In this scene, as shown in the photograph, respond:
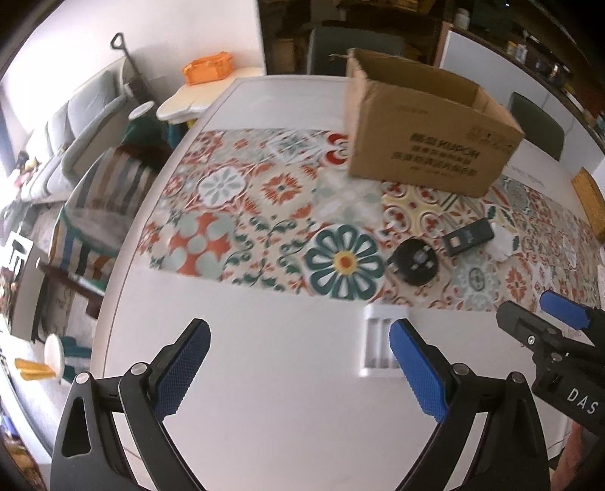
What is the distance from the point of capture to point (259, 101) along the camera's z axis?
1.398ft

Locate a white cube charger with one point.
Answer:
[503,242]

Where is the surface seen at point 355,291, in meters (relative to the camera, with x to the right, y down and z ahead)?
(0.059, 0.036, 0.241)

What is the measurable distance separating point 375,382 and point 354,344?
0.046 meters

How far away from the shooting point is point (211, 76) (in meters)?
1.012

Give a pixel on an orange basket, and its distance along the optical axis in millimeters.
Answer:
(208,68), 959 millimeters

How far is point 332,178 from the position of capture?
31.0cm

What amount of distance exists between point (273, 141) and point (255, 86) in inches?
10.83

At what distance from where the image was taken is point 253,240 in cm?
27.3

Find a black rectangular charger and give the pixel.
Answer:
(468,237)

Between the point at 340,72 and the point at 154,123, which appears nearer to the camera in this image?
the point at 154,123

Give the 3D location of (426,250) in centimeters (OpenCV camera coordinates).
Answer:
(13.9, -0.7, 22.9)

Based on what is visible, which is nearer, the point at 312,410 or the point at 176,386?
the point at 176,386

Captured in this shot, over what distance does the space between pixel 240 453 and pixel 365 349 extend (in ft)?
0.565

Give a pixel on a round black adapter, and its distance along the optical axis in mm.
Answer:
(415, 261), 224 mm

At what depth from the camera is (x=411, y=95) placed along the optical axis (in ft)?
0.565

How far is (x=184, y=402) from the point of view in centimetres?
19.4

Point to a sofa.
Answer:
(76, 128)

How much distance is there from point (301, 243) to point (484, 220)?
0.755 feet

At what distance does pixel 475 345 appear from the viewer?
0.203m

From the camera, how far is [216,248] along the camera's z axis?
0.882ft

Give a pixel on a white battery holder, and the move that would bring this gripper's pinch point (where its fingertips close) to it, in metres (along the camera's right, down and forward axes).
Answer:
(380, 342), offset (0.080, 0.050, 0.080)

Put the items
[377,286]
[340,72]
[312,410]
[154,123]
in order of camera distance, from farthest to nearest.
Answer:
1. [340,72]
2. [154,123]
3. [377,286]
4. [312,410]
